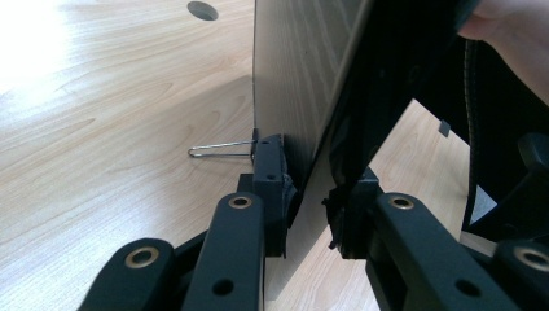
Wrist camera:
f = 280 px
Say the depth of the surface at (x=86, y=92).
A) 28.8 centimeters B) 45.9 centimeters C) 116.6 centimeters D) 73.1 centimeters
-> A) 28.8 centimeters
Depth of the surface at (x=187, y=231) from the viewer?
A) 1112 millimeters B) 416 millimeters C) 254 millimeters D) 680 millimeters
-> C) 254 millimeters
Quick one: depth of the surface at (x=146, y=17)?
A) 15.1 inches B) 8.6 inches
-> A) 15.1 inches
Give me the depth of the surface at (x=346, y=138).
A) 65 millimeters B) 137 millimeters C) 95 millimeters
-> A) 65 millimeters
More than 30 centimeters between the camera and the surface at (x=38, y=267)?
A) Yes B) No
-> B) No
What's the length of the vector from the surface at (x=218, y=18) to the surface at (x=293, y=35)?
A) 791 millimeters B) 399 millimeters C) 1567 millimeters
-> B) 399 millimeters
